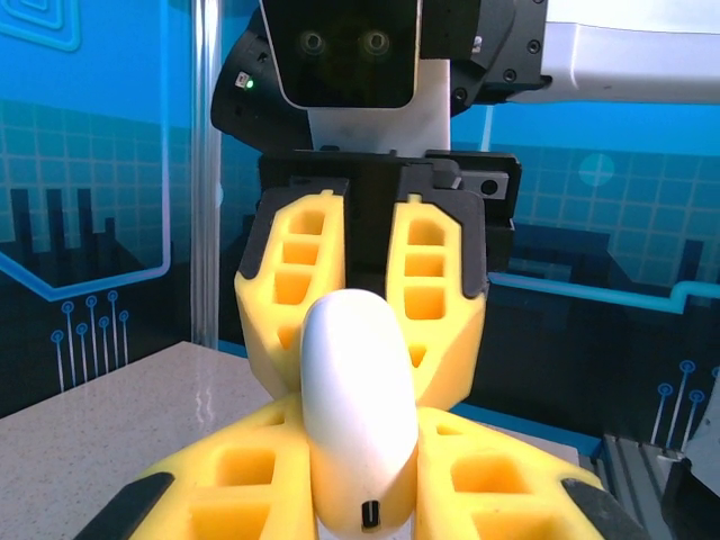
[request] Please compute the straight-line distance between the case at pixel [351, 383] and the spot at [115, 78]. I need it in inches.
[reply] My estimate is 29.5 inches.
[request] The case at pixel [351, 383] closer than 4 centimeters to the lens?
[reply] no
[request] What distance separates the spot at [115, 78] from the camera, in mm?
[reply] The camera is 651 millimeters from the spot at [115, 78].
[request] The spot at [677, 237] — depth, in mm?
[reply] Roughly 564 millimeters from the viewpoint.
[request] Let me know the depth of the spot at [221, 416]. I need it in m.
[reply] I'd say 0.609 meters.
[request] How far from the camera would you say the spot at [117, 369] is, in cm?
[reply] It's roughly 72.2 centimeters from the lens.
